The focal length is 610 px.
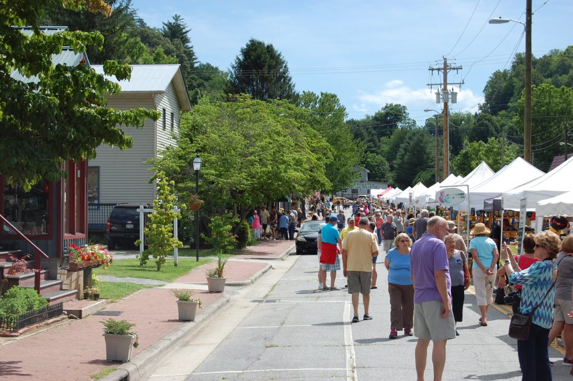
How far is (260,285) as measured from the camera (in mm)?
18031

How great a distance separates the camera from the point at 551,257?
7.22m

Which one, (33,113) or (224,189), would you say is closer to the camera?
(33,113)

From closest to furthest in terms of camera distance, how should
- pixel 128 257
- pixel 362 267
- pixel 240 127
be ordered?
pixel 362 267 → pixel 128 257 → pixel 240 127

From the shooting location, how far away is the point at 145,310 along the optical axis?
12.4 meters

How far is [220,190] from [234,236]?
2.11 meters

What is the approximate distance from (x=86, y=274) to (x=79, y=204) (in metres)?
1.95

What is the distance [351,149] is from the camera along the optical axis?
2761 inches

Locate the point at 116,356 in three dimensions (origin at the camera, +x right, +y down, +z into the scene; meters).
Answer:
(-2.23, 2.17, 8.03)

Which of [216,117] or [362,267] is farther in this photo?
[216,117]

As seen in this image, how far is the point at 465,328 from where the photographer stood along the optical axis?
10.6 meters

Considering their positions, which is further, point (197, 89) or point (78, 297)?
point (197, 89)

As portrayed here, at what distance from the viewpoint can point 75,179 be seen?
13.6 meters

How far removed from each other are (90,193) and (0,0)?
25155 millimetres

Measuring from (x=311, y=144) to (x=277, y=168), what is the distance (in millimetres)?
11426

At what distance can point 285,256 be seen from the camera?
1098 inches

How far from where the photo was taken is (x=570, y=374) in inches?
295

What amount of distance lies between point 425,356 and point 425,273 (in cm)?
91

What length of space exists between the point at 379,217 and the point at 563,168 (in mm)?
13303

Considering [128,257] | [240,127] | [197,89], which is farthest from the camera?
[197,89]

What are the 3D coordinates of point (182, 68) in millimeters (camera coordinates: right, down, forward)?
(-13356, -15688, 79125)

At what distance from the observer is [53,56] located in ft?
45.8

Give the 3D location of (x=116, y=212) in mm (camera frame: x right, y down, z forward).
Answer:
(-7023, 931, 25422)
